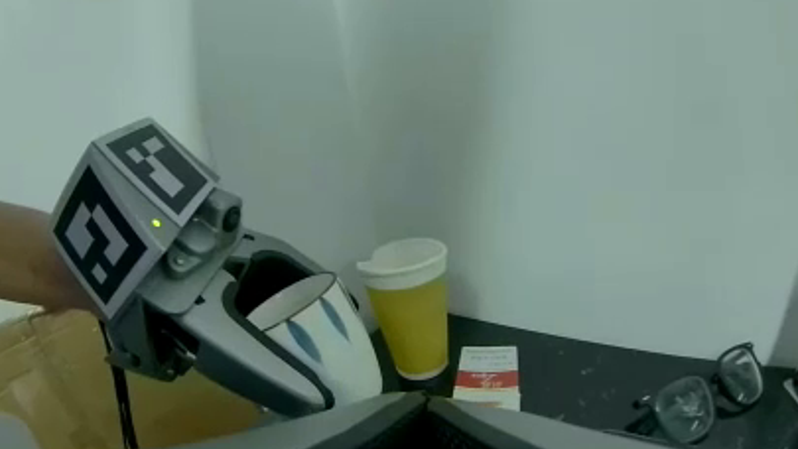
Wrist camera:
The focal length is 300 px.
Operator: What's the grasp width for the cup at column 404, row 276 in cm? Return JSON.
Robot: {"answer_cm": 6.6}
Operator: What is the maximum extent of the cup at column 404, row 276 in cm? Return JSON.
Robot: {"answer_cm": 14.2}
